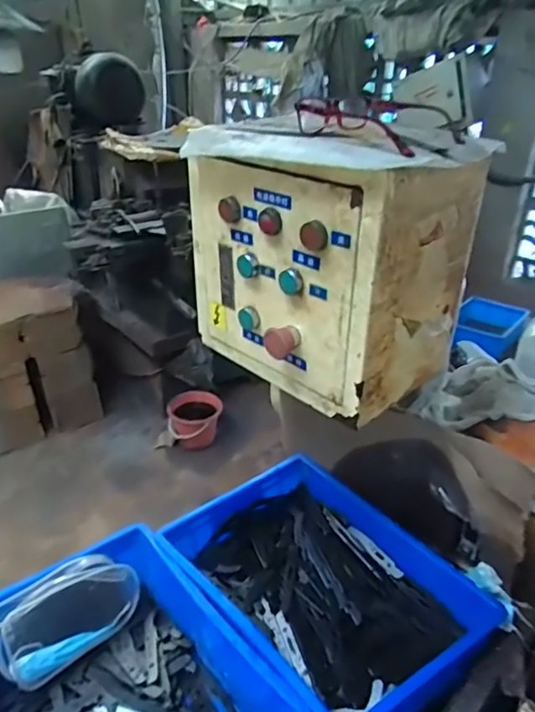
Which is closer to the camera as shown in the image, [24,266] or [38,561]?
[38,561]

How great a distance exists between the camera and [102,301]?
233.6cm

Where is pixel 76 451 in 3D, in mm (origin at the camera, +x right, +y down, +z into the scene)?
(-786, 396, 2158)

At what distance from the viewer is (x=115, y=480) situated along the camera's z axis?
212.8 cm

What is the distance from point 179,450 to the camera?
2.220m

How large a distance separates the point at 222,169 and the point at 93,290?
1.897m

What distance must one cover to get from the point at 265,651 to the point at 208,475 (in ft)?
5.106

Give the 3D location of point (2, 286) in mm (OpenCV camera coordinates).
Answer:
(-1139, -297, 2248)

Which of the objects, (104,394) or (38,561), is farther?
(104,394)

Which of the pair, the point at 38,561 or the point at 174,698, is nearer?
the point at 174,698

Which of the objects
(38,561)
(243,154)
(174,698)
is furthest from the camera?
(38,561)

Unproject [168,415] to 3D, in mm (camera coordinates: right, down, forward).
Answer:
(-415, 250, 2186)

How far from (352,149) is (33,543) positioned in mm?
1740

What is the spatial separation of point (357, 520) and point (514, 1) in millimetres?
2412

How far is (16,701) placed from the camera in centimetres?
69.1

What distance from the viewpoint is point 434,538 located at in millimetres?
847

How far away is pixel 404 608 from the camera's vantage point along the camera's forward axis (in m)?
0.777

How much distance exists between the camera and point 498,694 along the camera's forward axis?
684 millimetres

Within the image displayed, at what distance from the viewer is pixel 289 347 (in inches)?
23.37

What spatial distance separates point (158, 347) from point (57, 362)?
0.403m

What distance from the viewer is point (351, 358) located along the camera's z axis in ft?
1.858

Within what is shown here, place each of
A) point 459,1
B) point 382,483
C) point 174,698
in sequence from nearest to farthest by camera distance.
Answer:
point 174,698 < point 382,483 < point 459,1

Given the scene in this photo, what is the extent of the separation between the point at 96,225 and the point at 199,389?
77.7cm
